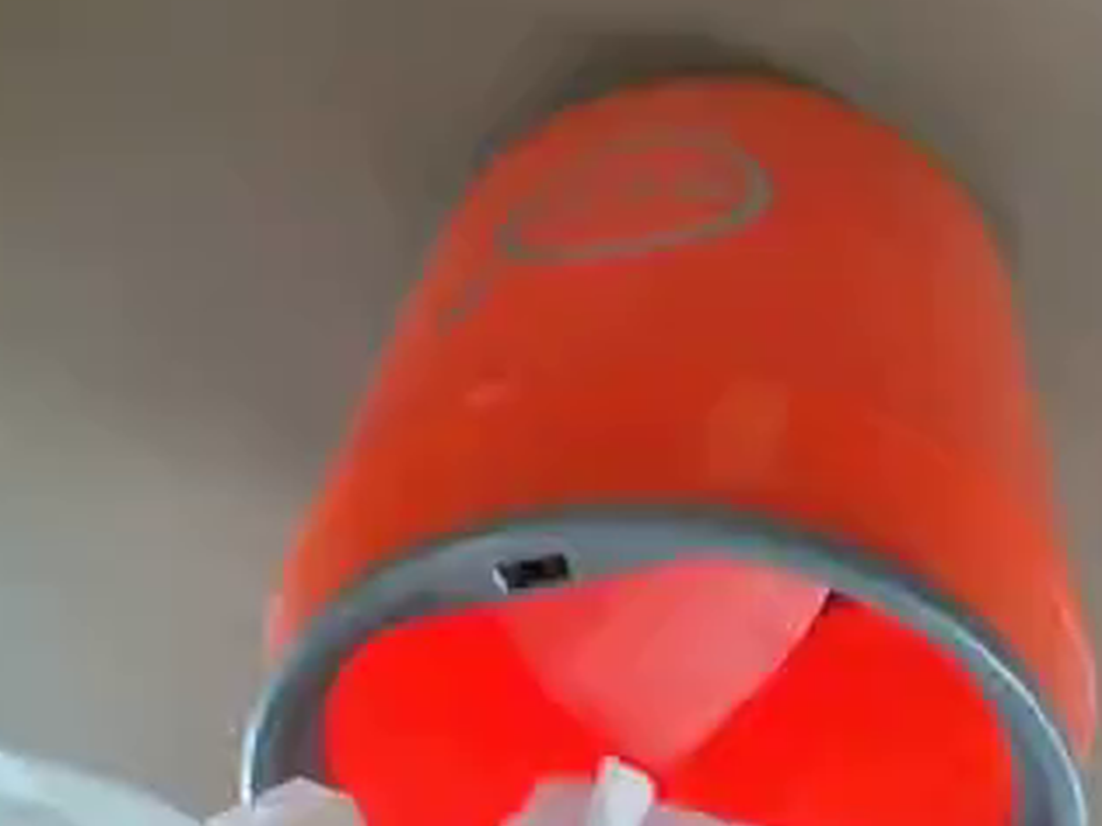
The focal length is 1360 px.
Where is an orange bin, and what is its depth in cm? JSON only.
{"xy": [683, 505], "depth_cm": 21.9}
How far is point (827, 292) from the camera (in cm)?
27.2
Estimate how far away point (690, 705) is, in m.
0.38
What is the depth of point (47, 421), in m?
0.46
